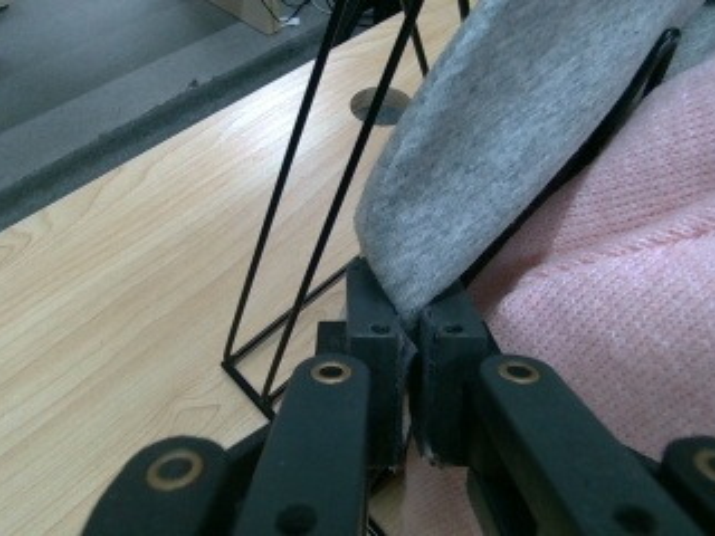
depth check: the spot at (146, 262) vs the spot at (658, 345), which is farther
the spot at (146, 262)
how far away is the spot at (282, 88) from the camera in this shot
0.39 meters
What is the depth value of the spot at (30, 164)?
1.15 meters
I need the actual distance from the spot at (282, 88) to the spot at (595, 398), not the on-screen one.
0.35 meters
